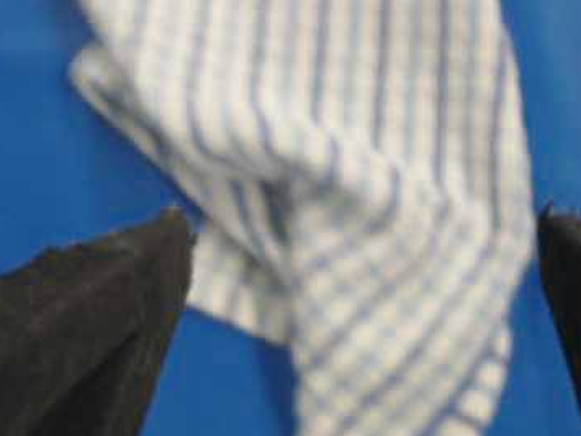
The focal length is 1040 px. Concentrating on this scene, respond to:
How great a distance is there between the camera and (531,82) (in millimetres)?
454

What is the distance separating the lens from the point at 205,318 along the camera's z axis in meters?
0.433

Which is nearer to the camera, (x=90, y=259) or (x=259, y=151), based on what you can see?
(x=90, y=259)

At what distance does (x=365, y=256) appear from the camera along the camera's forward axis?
40.7 centimetres

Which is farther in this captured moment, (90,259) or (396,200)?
(396,200)

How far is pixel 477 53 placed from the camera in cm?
42.4

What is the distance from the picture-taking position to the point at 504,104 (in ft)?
1.373

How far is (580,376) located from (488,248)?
0.892 feet

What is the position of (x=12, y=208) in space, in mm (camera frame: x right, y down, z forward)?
(-120, -4, 458)

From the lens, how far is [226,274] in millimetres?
420

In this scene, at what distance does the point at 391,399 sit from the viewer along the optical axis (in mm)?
399

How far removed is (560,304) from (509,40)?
32.8 centimetres

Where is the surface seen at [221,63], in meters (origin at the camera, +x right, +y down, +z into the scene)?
(-0.029, -0.064, 0.434)

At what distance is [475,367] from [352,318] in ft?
0.170

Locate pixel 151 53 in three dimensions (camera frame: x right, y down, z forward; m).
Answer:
(-0.058, -0.068, 0.435)

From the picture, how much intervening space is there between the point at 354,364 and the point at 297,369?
0.022 meters

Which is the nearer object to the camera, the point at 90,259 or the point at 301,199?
the point at 90,259

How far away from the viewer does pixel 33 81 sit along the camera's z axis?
0.475 m

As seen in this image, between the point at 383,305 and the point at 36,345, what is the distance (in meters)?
0.301

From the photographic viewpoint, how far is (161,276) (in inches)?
5.95

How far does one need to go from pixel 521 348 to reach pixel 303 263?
0.312ft
